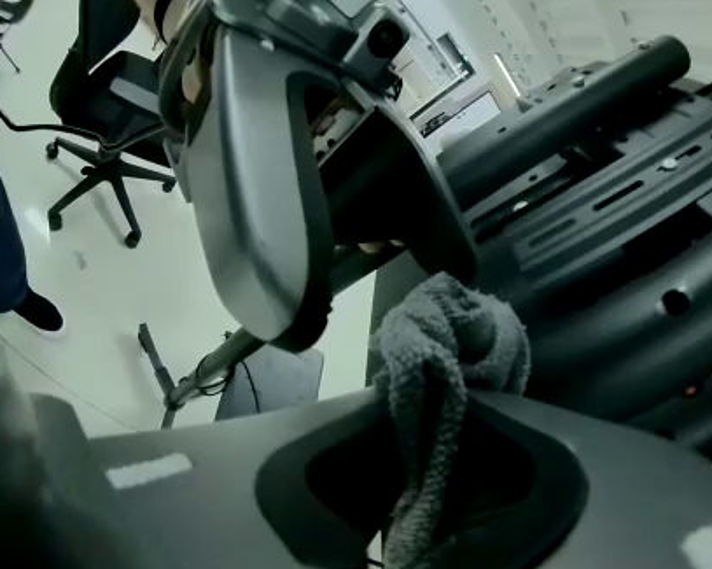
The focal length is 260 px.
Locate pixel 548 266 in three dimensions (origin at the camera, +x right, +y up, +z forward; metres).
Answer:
(0.125, 0.009, 0.142)

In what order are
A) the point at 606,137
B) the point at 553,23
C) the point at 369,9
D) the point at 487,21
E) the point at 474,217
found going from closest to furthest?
1. the point at 369,9
2. the point at 606,137
3. the point at 474,217
4. the point at 553,23
5. the point at 487,21

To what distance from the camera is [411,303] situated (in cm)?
10.8

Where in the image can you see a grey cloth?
(439, 365)

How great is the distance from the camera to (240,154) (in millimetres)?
49

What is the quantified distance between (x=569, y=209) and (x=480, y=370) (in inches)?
5.81

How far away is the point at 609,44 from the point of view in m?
0.881

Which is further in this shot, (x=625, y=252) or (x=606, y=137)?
(x=606, y=137)

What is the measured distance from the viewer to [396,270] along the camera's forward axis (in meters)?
0.394

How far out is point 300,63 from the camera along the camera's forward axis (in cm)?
7.3

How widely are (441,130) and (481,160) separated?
8.080ft

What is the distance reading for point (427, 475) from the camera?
8.9 centimetres

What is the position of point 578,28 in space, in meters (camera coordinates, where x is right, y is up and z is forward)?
(1.952, 2.447, 1.201)

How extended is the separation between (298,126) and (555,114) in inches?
9.30

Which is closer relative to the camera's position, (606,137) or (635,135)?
(635,135)

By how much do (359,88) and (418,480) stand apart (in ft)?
0.550

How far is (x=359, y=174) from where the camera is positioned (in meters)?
0.128

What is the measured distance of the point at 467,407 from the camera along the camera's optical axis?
0.087 meters
